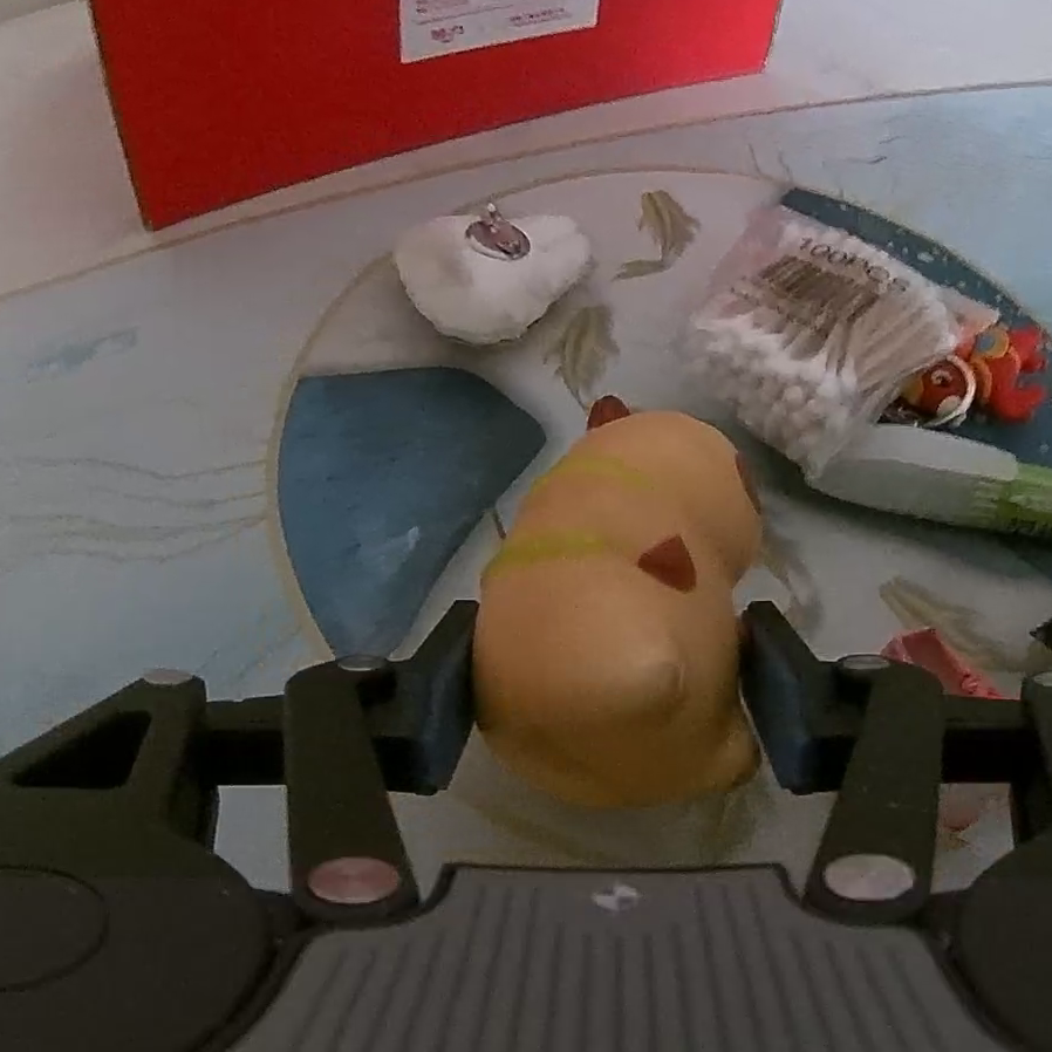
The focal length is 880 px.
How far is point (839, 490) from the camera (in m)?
0.208
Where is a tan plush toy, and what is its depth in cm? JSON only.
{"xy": [606, 643], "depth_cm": 11.6}
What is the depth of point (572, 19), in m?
0.307
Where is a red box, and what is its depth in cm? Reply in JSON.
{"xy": [300, 8], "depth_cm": 24.6}
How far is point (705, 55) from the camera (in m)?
0.356
